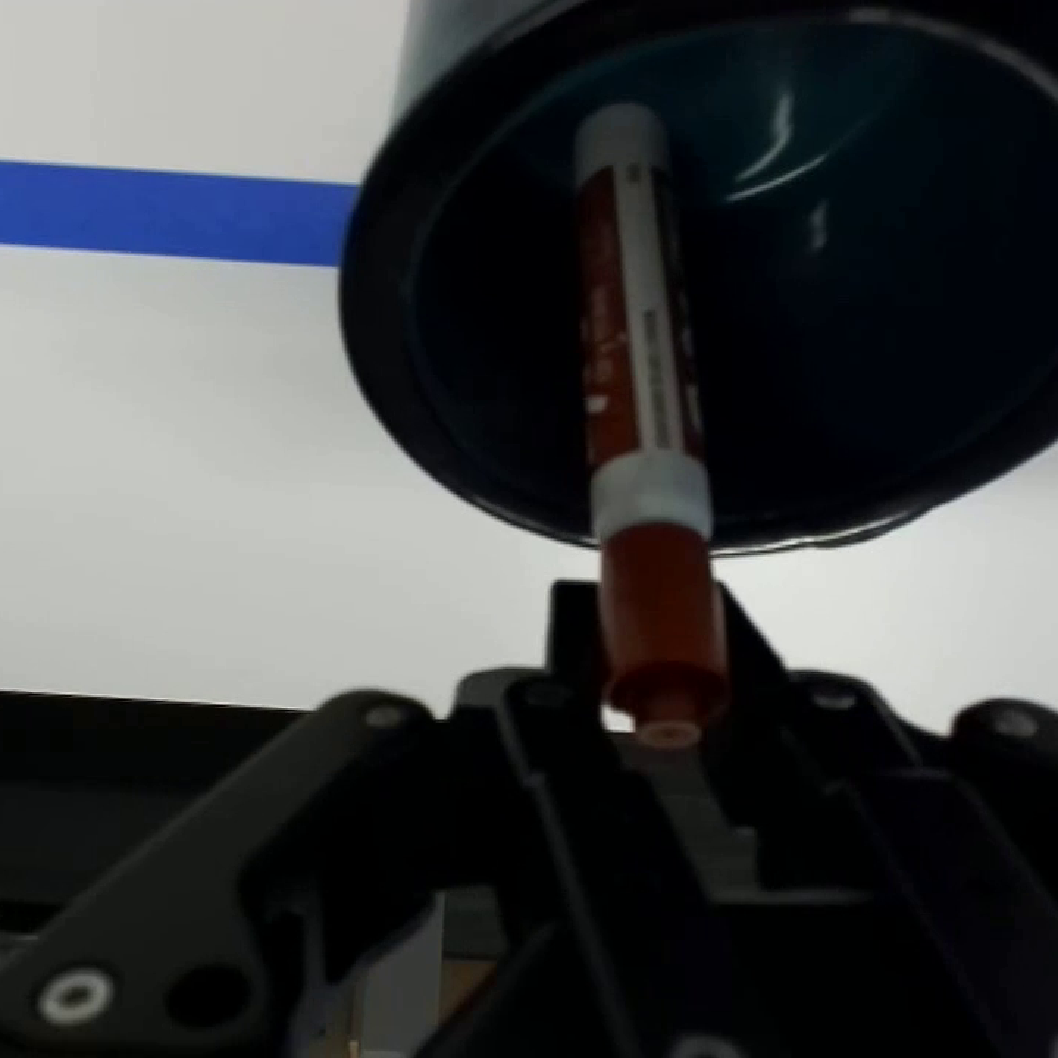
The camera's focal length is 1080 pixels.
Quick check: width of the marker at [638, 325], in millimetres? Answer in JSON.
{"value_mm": 16}

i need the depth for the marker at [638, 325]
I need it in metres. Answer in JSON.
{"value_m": 0.155}

